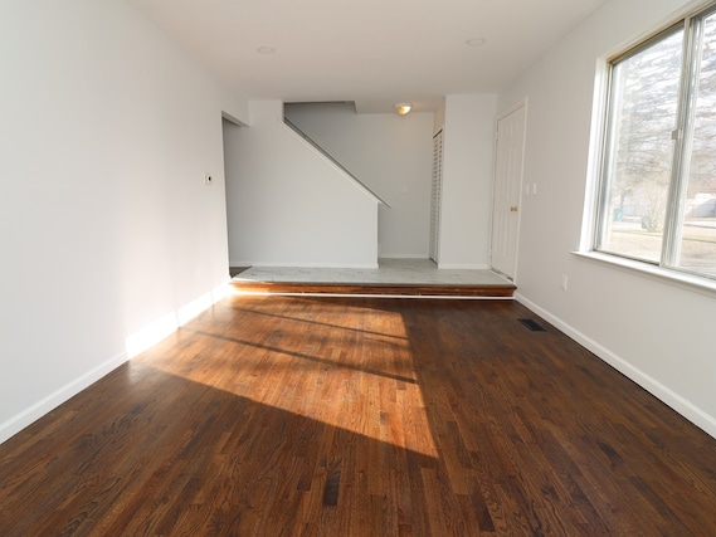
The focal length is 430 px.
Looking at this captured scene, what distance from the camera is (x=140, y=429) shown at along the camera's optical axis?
2.07 m

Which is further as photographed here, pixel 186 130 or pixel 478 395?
pixel 186 130

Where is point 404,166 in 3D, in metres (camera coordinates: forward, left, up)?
(7.06, -0.76, 1.68)

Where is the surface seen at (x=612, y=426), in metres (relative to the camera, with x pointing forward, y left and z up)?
(2.19, -1.27, -0.80)

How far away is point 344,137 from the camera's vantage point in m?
7.01

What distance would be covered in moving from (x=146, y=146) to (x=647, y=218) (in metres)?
3.54

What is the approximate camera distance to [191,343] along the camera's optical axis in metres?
3.32

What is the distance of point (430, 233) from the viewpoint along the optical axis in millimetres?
7145

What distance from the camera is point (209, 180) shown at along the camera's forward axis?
4.48 metres

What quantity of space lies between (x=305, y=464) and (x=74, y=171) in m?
2.07

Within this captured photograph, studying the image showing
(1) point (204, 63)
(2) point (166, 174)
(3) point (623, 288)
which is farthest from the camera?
(1) point (204, 63)

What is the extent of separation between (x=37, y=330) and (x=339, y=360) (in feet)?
5.89

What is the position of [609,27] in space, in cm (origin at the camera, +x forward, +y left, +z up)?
(307, -177, 170)

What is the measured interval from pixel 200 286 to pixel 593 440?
3.61m

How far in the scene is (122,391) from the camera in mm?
2476

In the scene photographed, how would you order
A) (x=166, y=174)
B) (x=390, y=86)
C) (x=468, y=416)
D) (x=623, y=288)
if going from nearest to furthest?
(x=468, y=416) < (x=623, y=288) < (x=166, y=174) < (x=390, y=86)

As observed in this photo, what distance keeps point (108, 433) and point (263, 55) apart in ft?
11.5

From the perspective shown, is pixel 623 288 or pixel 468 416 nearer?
pixel 468 416

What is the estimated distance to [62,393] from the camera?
90.8 inches

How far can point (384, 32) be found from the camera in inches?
139

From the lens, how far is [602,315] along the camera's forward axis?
10.3 ft

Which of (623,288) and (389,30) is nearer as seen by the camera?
(623,288)

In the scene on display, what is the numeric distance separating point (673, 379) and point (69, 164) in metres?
3.59
